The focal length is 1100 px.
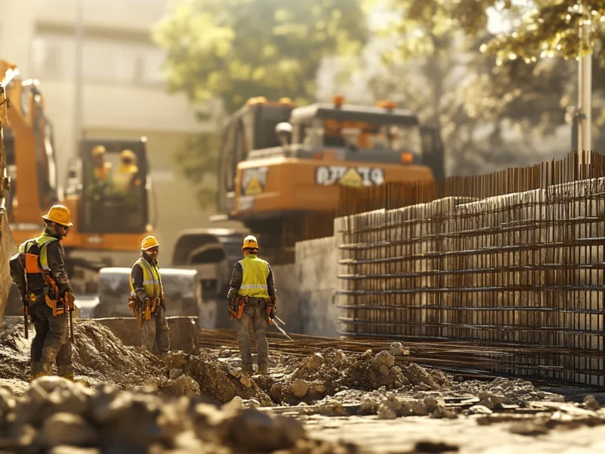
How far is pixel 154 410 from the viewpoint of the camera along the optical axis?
226 inches

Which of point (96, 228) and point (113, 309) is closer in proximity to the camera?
point (113, 309)

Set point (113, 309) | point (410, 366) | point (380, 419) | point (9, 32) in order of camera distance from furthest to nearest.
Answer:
point (9, 32), point (113, 309), point (410, 366), point (380, 419)

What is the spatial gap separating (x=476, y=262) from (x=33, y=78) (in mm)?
39517

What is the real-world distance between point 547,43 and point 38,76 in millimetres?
37585

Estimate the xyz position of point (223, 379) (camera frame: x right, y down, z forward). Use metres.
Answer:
(-0.87, 1.67, 12.08)

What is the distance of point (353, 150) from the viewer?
19.5 metres

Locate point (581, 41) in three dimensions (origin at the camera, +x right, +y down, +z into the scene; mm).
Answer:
(4094, -2717, 16203)

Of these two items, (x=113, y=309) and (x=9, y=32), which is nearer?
(x=113, y=309)

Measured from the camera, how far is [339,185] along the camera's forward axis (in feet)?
62.1

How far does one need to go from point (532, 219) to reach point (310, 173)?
7.21 m

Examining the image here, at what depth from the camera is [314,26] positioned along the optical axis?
129ft

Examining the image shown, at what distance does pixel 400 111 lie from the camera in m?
21.0

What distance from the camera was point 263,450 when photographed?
231 inches

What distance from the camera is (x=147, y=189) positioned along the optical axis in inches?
934

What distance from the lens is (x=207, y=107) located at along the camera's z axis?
154ft

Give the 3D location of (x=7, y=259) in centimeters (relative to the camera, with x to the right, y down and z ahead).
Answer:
(-329, 37, 1230)

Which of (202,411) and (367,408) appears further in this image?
(367,408)

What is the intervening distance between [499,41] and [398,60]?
6060 mm

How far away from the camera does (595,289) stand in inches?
422

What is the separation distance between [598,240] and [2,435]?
21.8 feet

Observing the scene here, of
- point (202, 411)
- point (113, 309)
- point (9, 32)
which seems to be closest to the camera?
point (202, 411)

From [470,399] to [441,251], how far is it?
4.26 metres
